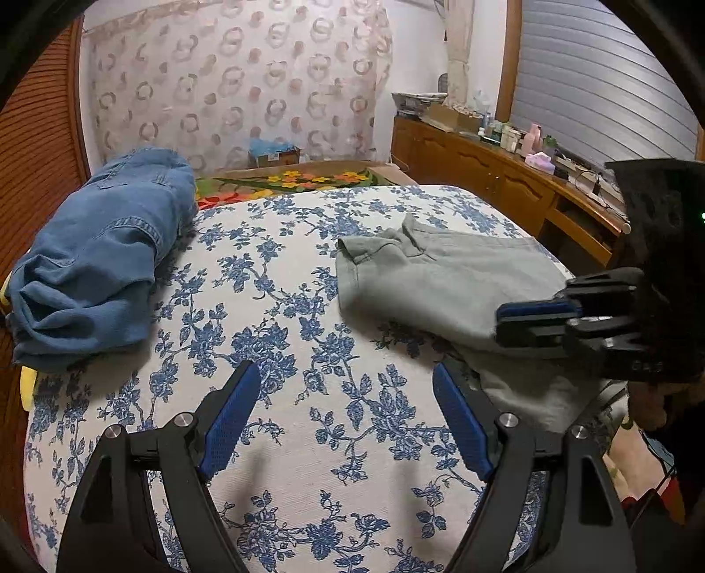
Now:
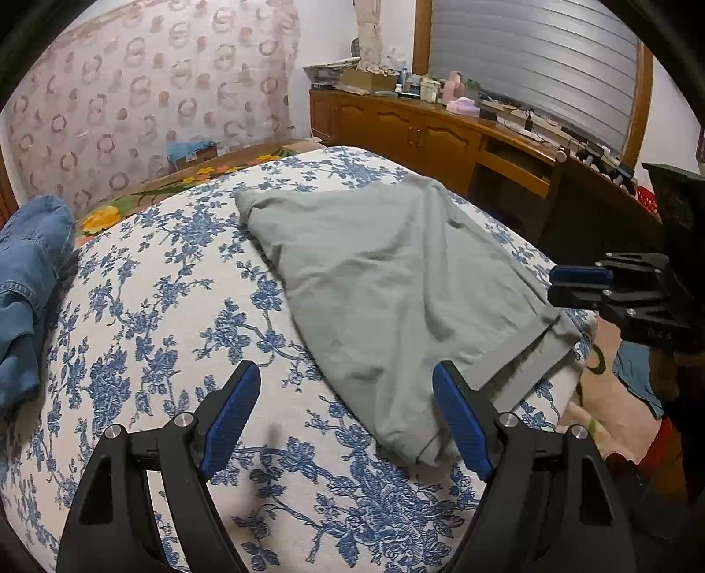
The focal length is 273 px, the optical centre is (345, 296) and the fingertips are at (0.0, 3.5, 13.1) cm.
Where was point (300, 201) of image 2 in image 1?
[438, 233]
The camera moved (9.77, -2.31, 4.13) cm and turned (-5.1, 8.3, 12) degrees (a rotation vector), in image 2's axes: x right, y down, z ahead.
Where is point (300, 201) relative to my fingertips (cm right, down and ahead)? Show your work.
In image 1: (438, 233)
Lens distortion: too large to triangulate
Estimated depth ≈ 24.3 cm
Right of the camera ≈ -4.2 cm
Down from the camera ≈ -8.9 cm
Offset = (right, down, depth) − fingertips = (-4.2, -8.9, 24.3) − (0.0, 3.5, 13.1) = (-4.2, -12.4, 11.2) cm
Would the fingertips close on that exact spot? no
